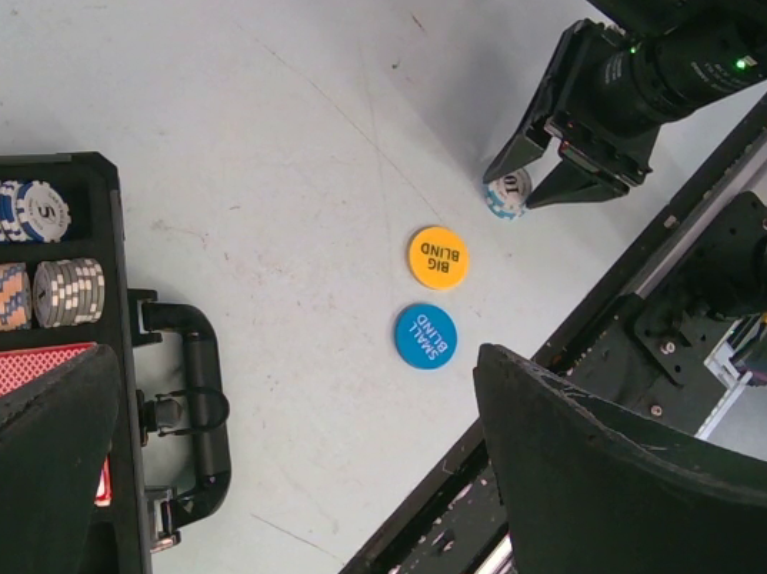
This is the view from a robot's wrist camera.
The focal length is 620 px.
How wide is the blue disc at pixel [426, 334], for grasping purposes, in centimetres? 5 centimetres
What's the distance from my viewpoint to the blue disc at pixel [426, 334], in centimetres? 47 centimetres
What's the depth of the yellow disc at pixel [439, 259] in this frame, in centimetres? 48 centimetres
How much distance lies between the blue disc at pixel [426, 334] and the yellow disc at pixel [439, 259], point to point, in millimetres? 61 millimetres
